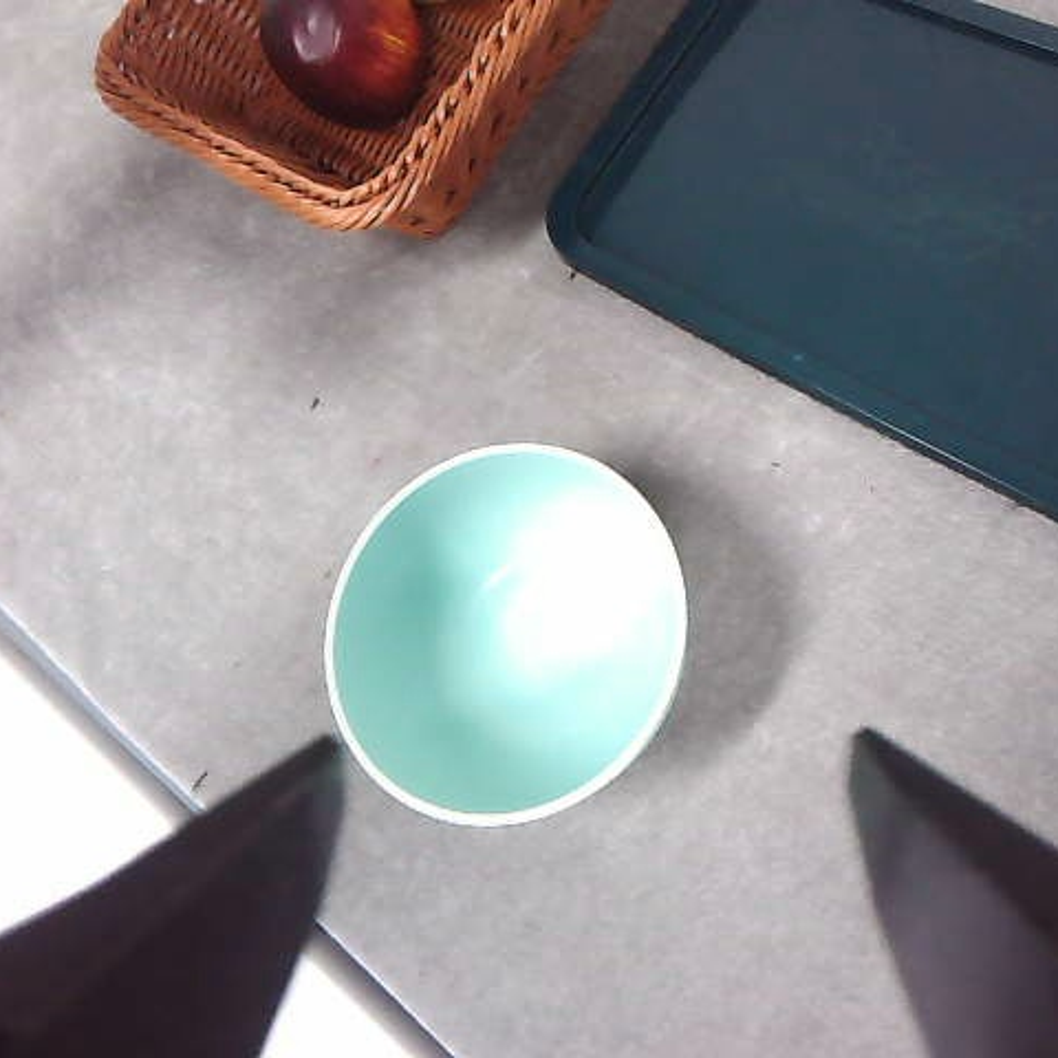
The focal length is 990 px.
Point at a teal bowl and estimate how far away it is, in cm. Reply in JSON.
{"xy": [505, 649], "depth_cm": 36.7}
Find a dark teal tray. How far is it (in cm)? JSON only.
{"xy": [990, 230], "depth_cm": 35.6}
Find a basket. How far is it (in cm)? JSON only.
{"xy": [188, 76], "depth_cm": 45.4}
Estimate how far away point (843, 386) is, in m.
0.35
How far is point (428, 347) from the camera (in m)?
0.42
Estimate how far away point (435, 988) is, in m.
0.34
